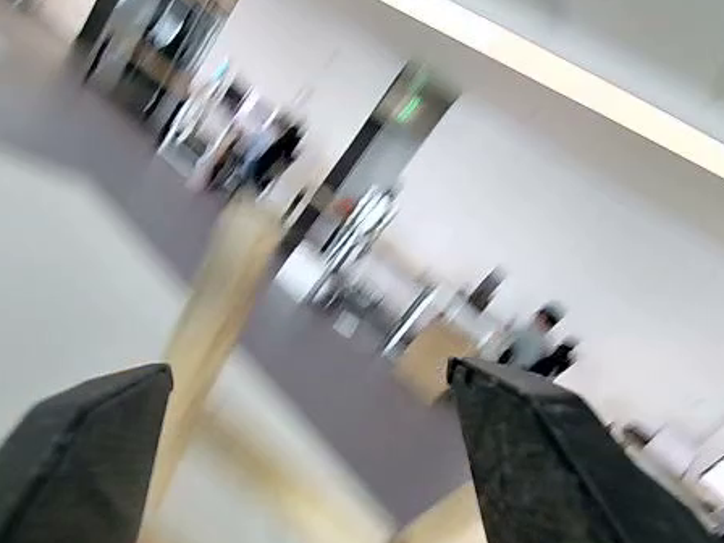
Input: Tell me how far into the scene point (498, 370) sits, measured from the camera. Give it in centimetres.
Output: 9
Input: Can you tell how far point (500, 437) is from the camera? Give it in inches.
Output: 3
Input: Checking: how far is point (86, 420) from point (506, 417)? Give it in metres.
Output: 0.06
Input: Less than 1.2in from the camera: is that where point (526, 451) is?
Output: no
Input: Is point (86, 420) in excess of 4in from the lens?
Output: no
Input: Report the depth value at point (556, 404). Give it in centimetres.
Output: 7
